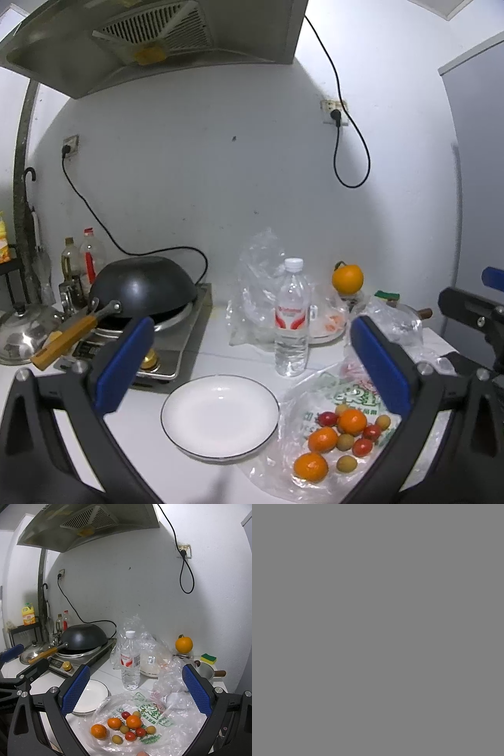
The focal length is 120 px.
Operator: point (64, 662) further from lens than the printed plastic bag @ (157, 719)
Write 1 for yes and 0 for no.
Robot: 1
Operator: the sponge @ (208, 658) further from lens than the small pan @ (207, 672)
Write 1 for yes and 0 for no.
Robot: 1
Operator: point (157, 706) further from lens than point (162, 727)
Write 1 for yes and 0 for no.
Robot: 1
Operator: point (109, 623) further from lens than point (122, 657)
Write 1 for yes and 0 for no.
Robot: 1
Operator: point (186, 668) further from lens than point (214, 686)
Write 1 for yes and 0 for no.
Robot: 0
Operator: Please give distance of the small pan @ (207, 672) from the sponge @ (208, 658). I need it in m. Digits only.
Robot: 0.211
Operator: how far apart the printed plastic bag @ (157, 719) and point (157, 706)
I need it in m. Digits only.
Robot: 0.046
